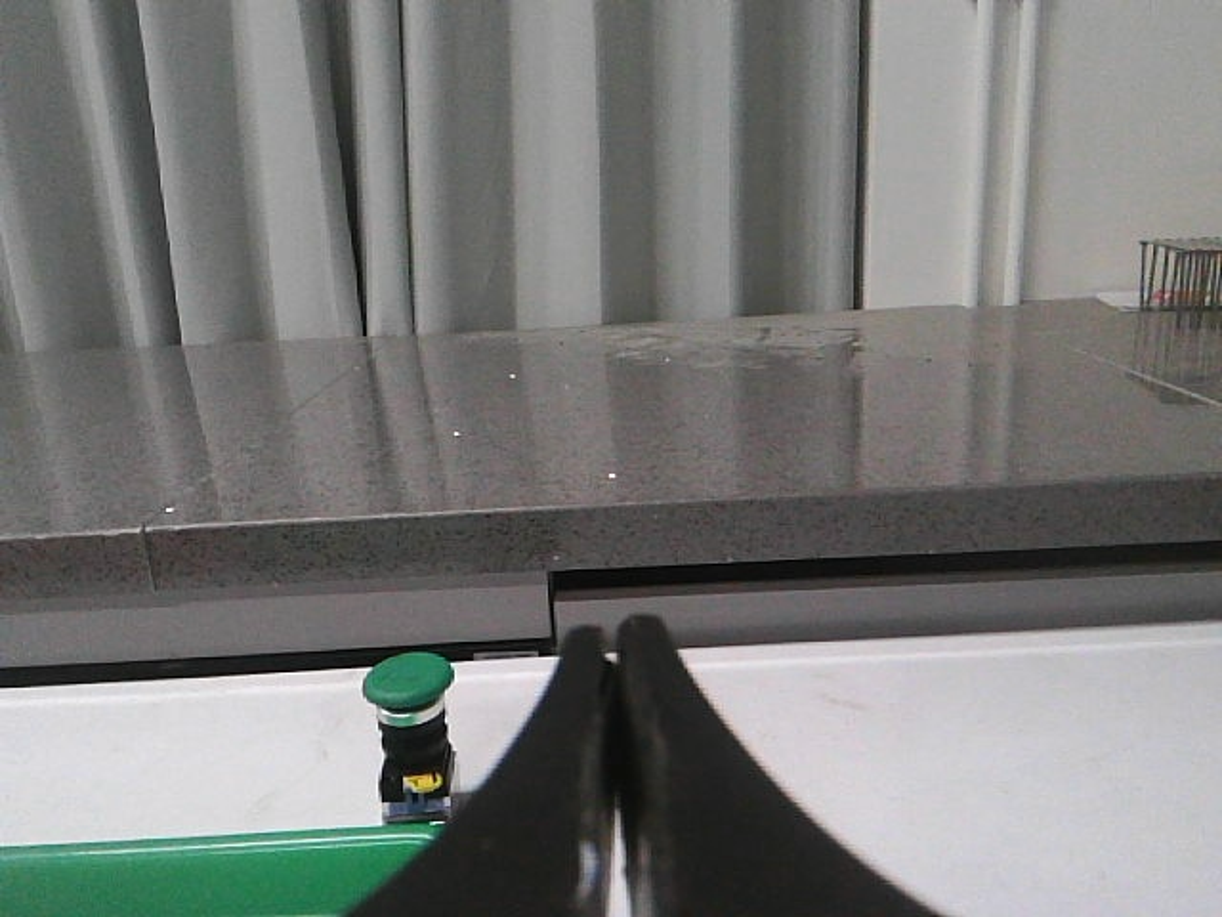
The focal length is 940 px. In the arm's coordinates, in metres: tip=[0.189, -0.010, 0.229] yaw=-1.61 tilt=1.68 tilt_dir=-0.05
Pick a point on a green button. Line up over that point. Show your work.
Green button: pixel (413, 736)
Going straight down, the gripper lands: below the image
Error right in the image ≈ -0.095 m
Error up in the image ≈ 0.249 m
Image right, in the arm's axes = (cos(yaw), sin(yaw)) = (cos(-1.61), sin(-1.61)) = (-0.039, -0.999)
Image up, in the arm's axes = (-sin(yaw), cos(yaw)) = (0.999, -0.039)
Move = error right × image right + error up × image up = -0.095 × (-0.039, -0.999) + 0.249 × (0.999, -0.039) = (0.252, 0.085) m
Goal = tip + move = (0.189, -0.010) + (0.252, 0.085) = (0.441, 0.075) m
Length of the move = √(0.252² + 0.085²) = 0.266 m
Lined up to begin with (within 0.02 m)? 0.266 ≥ 0.02, so no
